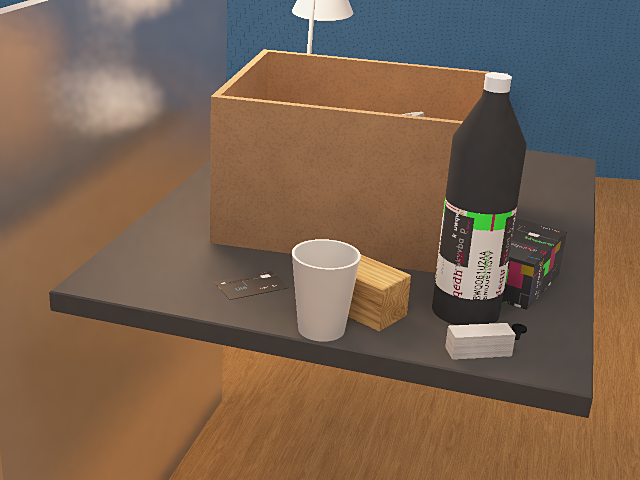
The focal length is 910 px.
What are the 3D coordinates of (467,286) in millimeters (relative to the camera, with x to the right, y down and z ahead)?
(182, 57, 1122)

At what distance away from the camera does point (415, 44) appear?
372.1 cm

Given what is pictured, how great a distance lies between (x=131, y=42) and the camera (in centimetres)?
148.2

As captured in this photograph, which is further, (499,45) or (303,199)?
(499,45)

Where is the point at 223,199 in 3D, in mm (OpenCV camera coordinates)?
(-137, -58, 1296)

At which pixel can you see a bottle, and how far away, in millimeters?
[480,209], 1078 millimeters

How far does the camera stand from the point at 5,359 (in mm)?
1269

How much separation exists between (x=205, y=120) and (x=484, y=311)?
904 mm

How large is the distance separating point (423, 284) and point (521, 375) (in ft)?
0.774

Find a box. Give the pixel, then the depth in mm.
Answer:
[532, 262], 1170 mm

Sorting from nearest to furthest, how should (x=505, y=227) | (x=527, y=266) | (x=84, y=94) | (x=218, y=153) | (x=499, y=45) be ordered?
(x=505, y=227) < (x=527, y=266) < (x=218, y=153) < (x=84, y=94) < (x=499, y=45)

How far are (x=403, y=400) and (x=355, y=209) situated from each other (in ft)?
3.792

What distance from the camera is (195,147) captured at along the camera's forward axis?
71.88 inches

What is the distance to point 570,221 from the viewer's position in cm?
147.9

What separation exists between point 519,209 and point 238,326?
608mm

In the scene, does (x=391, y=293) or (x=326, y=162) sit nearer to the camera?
(x=391, y=293)

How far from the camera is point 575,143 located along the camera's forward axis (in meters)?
3.868

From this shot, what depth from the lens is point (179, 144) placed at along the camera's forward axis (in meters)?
1.744

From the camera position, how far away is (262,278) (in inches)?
48.56
